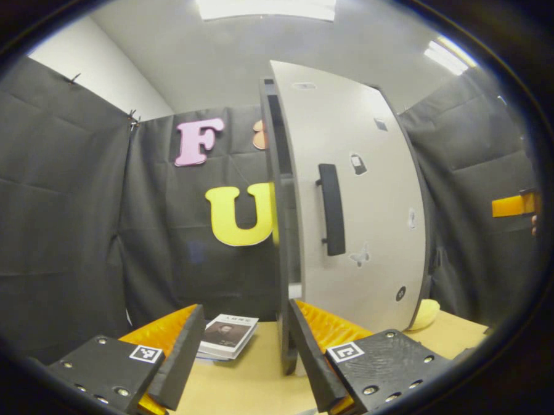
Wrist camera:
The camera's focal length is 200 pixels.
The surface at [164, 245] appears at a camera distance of 87.0 centimetres.
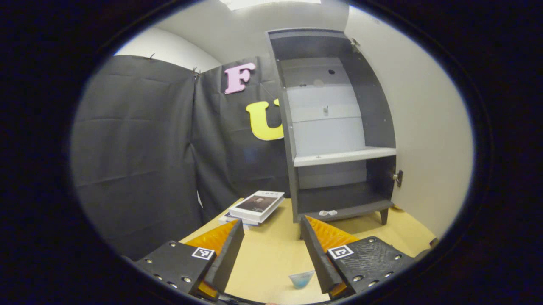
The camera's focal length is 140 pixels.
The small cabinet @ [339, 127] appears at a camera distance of 62.3 centimetres.
